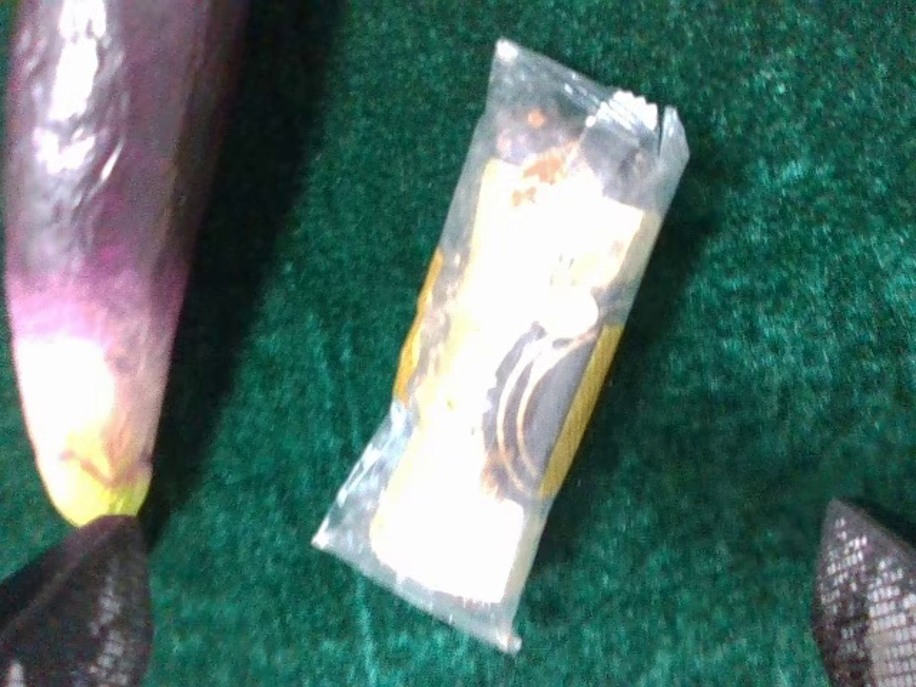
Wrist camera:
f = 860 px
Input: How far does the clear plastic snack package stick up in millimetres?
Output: about 33 millimeters
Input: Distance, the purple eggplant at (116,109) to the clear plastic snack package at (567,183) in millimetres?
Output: about 92 millimeters
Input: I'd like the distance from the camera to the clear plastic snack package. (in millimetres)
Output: about 172 millimeters
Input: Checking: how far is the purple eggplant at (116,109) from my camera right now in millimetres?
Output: about 175 millimeters
